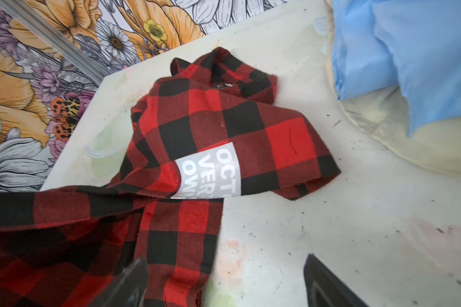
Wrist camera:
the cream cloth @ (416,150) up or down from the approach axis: up
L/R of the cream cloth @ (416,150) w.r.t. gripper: right
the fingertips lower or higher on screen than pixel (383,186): lower
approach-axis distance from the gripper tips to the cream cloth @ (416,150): 0.083m
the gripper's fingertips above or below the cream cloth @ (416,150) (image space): below
